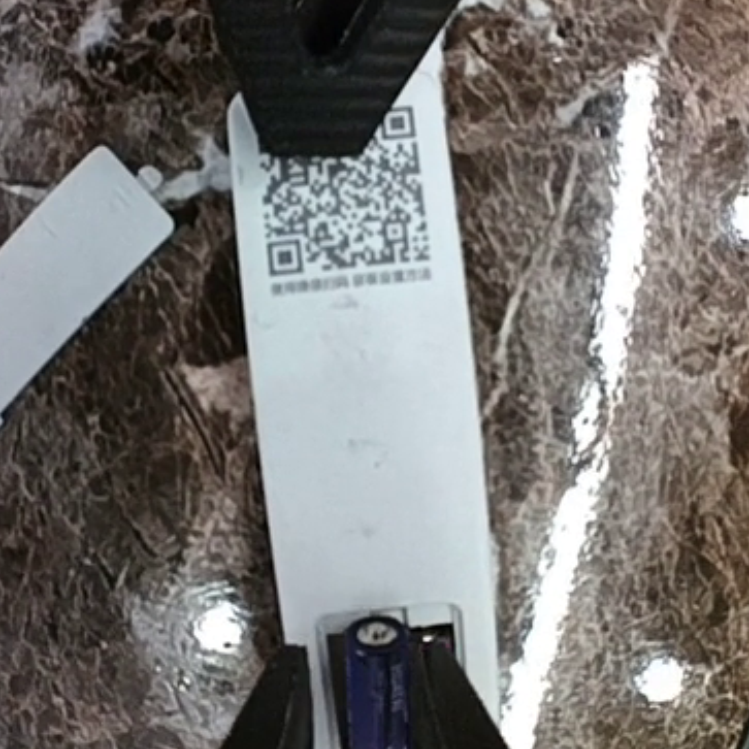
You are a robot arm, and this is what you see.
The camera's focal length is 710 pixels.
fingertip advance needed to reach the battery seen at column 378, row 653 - 0.7 centimeters.
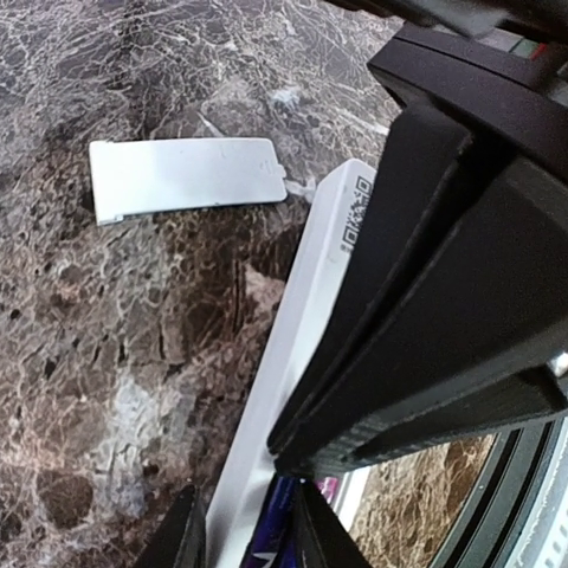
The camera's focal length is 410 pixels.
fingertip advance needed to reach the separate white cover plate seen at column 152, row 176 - 5.7 centimeters.
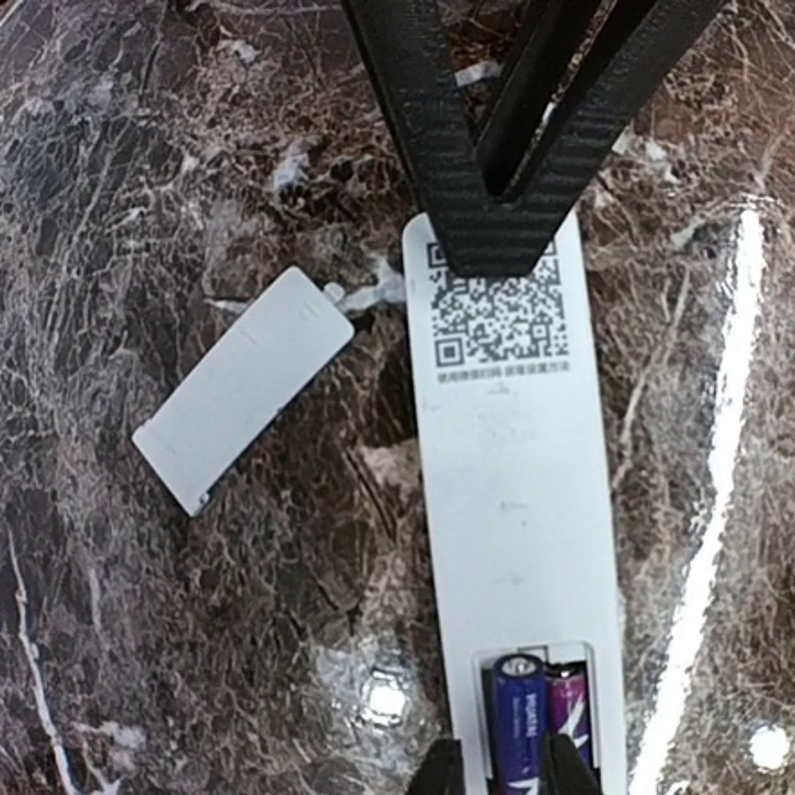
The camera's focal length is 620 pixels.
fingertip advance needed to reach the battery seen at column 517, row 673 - 1.9 centimeters.
